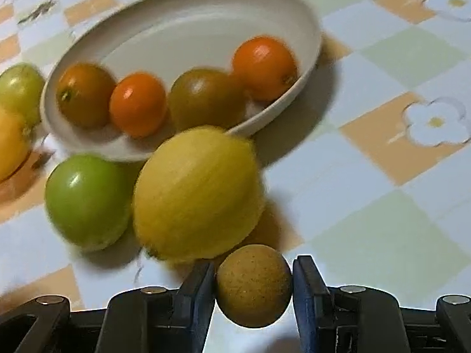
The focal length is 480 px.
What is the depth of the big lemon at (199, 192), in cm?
21.4
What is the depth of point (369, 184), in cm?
24.1
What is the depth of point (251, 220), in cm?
21.0
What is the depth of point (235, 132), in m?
0.247
